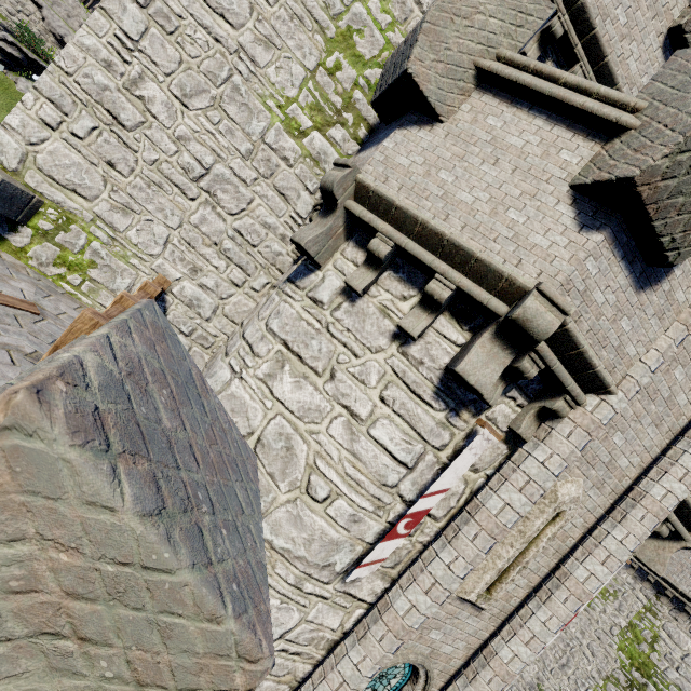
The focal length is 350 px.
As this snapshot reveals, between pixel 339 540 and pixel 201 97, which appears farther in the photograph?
pixel 201 97

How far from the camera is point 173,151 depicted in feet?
18.9

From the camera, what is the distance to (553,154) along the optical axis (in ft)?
14.2

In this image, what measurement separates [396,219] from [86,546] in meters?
4.79

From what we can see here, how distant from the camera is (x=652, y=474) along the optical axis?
20.3ft

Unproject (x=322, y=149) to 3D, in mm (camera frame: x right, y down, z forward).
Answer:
(-430, -3634, 6406)

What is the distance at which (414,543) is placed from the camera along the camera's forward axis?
525cm

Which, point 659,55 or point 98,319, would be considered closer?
point 98,319

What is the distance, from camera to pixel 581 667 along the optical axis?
2200 cm

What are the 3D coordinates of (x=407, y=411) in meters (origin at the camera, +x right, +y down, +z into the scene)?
(0.84, 0.90, 4.68)

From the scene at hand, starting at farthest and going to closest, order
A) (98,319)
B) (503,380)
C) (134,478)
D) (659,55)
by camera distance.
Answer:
(659,55), (503,380), (98,319), (134,478)

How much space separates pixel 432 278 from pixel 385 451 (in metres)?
2.48

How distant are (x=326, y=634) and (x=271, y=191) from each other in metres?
7.40

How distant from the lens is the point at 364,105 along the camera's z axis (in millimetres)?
6395

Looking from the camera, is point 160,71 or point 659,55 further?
point 659,55

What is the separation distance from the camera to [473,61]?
473cm

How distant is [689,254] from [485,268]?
223 centimetres

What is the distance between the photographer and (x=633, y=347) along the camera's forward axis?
4.65m

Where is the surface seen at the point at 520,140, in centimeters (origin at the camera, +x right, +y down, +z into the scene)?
(228, -266, 450)

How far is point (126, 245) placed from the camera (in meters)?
5.96

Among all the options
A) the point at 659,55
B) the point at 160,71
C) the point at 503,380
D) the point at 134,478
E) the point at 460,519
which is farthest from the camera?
the point at 659,55

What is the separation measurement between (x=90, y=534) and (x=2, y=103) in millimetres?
31189

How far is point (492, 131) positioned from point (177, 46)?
4.99m
